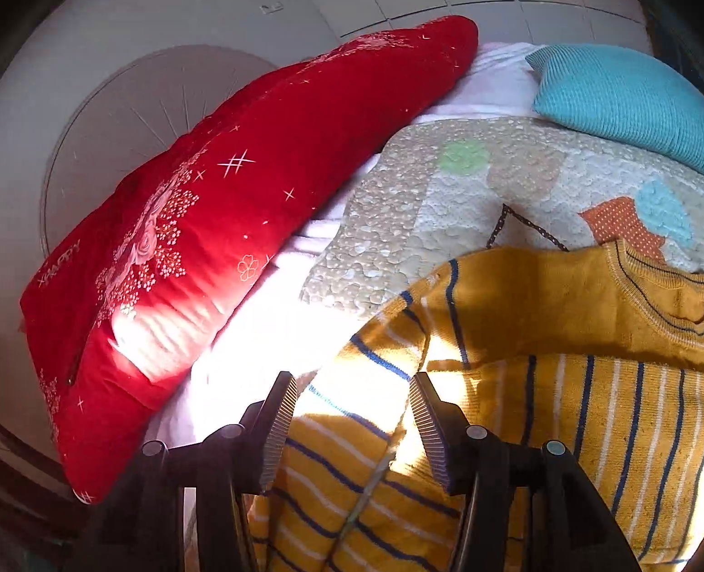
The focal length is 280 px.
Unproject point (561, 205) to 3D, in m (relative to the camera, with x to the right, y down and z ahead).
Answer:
(0.204, -0.082, 0.208)

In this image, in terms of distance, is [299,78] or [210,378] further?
[299,78]

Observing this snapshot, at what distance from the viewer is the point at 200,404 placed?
283mm

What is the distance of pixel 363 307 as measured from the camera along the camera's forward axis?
248 mm

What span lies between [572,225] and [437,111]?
0.352 meters

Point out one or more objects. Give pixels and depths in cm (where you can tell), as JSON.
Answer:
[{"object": "yellow striped sweater", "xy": [560, 422], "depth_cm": 11.7}, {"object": "blue pillow", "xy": [630, 96]}]

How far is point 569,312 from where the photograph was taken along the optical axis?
0.158 meters

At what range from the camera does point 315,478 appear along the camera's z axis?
0.485ft

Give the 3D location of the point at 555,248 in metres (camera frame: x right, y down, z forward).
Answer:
(0.178, -0.036, 0.197)

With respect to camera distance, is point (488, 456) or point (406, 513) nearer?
point (488, 456)

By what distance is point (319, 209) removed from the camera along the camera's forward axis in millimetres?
377

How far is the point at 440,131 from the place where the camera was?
0.355 m

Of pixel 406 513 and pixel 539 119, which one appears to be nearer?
pixel 406 513

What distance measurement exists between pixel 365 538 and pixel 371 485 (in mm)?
39

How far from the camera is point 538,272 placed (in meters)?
0.184

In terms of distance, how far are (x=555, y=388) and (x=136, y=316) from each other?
39.3 centimetres

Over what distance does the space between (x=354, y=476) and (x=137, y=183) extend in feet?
2.674

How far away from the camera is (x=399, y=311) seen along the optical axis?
180 millimetres
